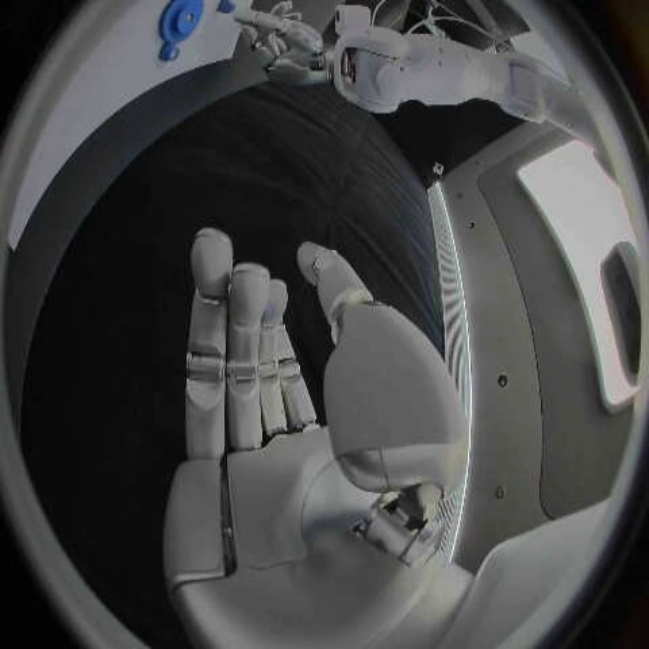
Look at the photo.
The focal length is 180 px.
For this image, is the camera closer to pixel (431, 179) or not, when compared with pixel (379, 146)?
No
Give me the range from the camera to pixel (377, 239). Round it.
It's about 112 cm away.
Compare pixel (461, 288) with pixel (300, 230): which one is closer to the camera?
Pixel (300, 230).
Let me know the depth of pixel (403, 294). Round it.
Its depth is about 118 cm.
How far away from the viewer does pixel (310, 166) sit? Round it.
88 cm.
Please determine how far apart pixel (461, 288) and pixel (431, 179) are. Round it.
The distance is about 181 cm.
